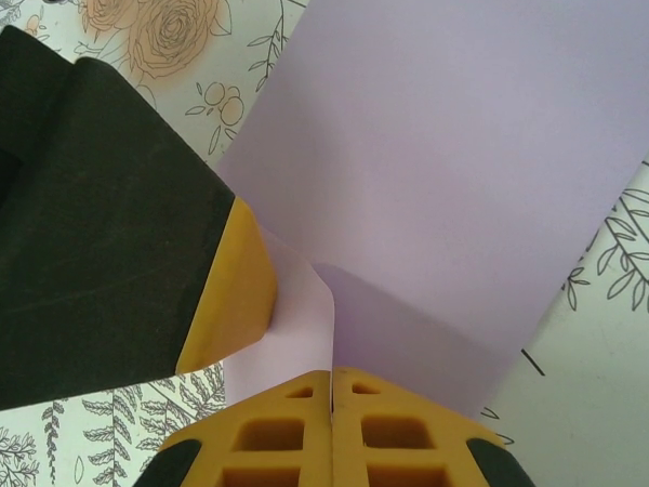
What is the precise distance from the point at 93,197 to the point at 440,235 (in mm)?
73

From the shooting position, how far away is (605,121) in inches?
3.56

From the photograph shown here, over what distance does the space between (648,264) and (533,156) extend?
3.2 centimetres

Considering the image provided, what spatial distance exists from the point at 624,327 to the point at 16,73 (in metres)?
0.118

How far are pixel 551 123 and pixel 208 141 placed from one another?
0.099m

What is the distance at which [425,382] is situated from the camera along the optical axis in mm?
99

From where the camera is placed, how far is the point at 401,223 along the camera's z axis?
0.107 meters

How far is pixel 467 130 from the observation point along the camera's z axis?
4.05 inches

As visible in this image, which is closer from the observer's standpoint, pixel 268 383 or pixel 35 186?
pixel 35 186

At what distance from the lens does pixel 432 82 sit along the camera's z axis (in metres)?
0.108

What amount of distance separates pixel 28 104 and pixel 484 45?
9.8cm

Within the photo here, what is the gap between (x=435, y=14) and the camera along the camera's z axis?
0.111m

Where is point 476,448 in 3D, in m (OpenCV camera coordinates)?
(0.022, 0.030, 0.061)

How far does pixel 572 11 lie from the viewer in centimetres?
9.6

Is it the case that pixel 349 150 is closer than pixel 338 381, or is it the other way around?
pixel 338 381

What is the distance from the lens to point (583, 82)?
93mm

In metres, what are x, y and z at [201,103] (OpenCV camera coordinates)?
(-0.041, -0.047, 0.141)

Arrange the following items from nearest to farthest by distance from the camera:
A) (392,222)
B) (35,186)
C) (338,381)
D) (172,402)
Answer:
(35,186), (338,381), (392,222), (172,402)

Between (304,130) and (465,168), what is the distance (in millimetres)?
47

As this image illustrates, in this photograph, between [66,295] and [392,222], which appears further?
[392,222]

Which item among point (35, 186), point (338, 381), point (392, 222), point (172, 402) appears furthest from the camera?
point (172, 402)

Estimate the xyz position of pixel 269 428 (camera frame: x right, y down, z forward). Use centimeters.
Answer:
(-0.9, 3.1, 7.3)

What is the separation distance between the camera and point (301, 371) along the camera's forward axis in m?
0.108
